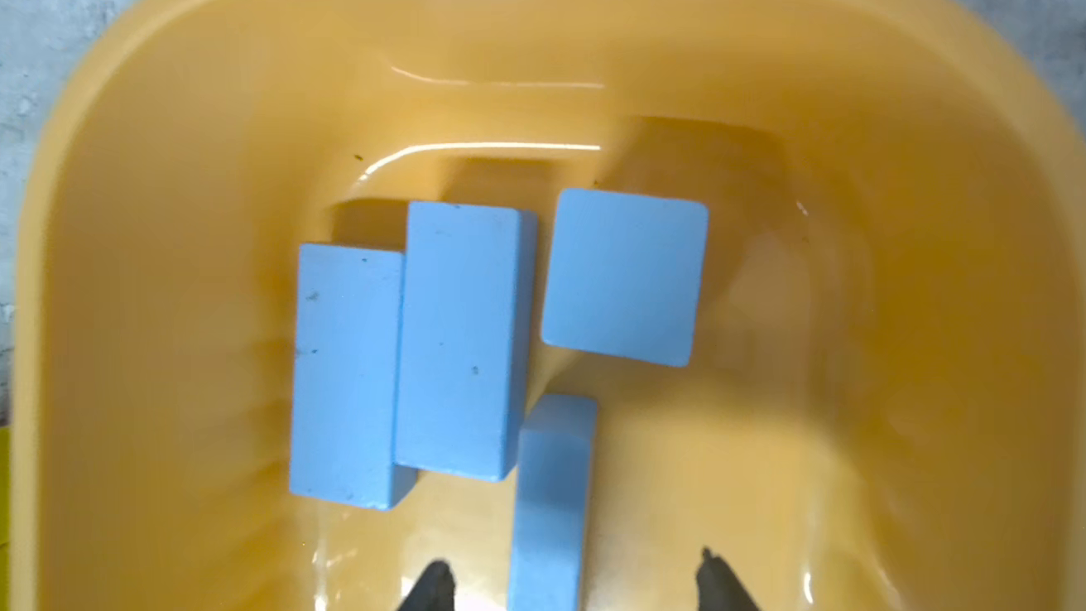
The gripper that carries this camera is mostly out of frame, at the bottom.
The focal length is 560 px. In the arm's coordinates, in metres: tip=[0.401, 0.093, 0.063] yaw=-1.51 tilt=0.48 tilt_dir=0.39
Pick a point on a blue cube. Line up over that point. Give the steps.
Blue cube: at (627, 242)
Spot straight below the gripper: (610, 493)
Offset right in the image ≈ 0.006 m
Offset up in the image ≈ 0.058 m
Image right, in the arm's axes = (cos(yaw), sin(yaw)) = (cos(-1.51), sin(-1.51)) = (0.061, -0.998)
Image up, in the arm's axes = (-sin(yaw), cos(yaw)) = (0.998, 0.061)
Move = offset right × image right + offset up × image up = 0.006 × (0.061, -0.998) + 0.058 × (0.998, 0.061) = (0.058, -0.002) m
New position = tip + move = (0.401, 0.093) + (0.058, -0.002) = (0.459, 0.091) m
Distance to move = √(0.058² + (-0.002)²) = 0.058 m
Already lined up (within 0.02 m)? 0.058 ≥ 0.02, so no
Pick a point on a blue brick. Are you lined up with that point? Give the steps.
Blue brick: at (560, 425)
Spot straight below the gripper: (610, 493)
Offset right in the image ≈ -0.009 m
Offset up in the image ≈ 0.022 m
Image right, in the arm's axes = (cos(yaw), sin(yaw)) = (cos(-1.51), sin(-1.51)) = (0.061, -0.998)
Image up, in the arm's axes = (-sin(yaw), cos(yaw)) = (0.998, 0.061)
Move = offset right × image right + offset up × image up = -0.009 × (0.061, -0.998) + 0.022 × (0.998, 0.061) = (0.021, 0.010) m
New position = tip + move = (0.401, 0.093) + (0.021, 0.010) = (0.422, 0.103) m
Distance to move = √(0.021² + 0.010²) = 0.023 m
Lined up (within 0.02 m)? 0.023 ≥ 0.02, so no
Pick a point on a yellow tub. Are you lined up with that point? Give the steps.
Yellow tub: at (881, 442)
Spot straight below the gripper: (610, 493)
Offset right in the image ≈ 0.058 m
Offset up in the image ≈ 0.018 m
Image right, in the arm's axes = (cos(yaw), sin(yaw)) = (cos(-1.51), sin(-1.51)) = (0.061, -0.998)
Image up, in the arm's axes = (-sin(yaw), cos(yaw)) = (0.998, 0.061)
Move = offset right × image right + offset up × image up = 0.058 × (0.061, -0.998) + 0.018 × (0.998, 0.061) = (0.022, -0.057) m
New position = tip + move = (0.401, 0.093) + (0.022, -0.057) = (0.423, 0.036) m
Distance to move = √(0.022² + (-0.057)²) = 0.061 m
Lined up (within 0.02 m)? 0.061 ≥ 0.02, so no
